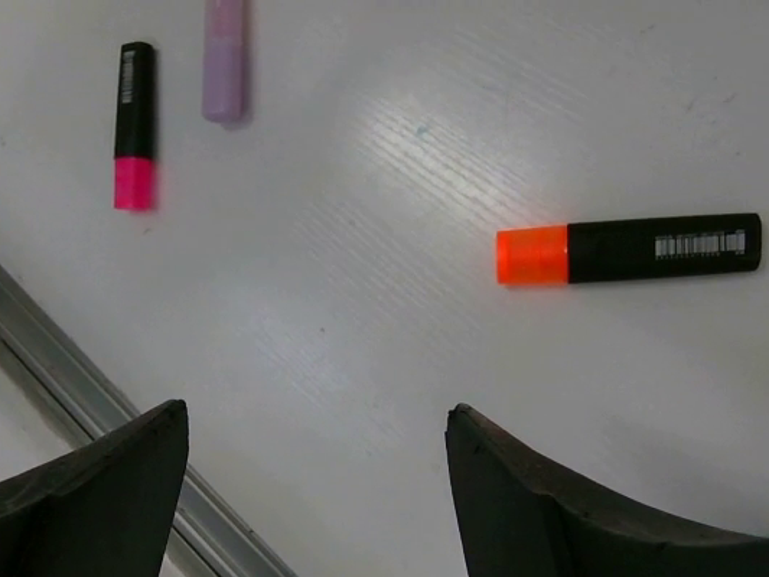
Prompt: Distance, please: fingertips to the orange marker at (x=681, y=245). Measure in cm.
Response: The orange marker at (x=681, y=245) sits 18.2 centimetres from the gripper's fingertips.

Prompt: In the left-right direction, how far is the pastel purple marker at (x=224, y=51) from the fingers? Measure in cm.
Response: The left-right offset of the pastel purple marker at (x=224, y=51) with respect to the end effector is 6.2 centimetres left.

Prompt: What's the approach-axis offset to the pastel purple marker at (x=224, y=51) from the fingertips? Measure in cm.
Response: The approach-axis offset between the TCP and the pastel purple marker at (x=224, y=51) is 25.8 centimetres.

